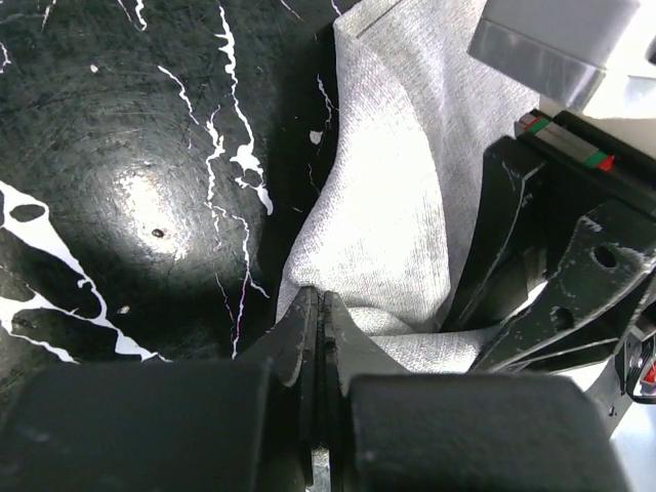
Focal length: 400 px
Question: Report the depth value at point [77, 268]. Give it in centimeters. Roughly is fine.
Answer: 11 centimeters from the camera.

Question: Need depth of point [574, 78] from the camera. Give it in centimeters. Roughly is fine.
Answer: Depth: 8 centimeters.

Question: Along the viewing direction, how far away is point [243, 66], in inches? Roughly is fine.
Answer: Point [243, 66] sits about 5 inches away.

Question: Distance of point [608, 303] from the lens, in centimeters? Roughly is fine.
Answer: About 12 centimeters from the camera.

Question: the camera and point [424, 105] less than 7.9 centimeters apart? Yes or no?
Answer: No.

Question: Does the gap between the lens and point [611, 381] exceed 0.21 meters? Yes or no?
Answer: Yes.

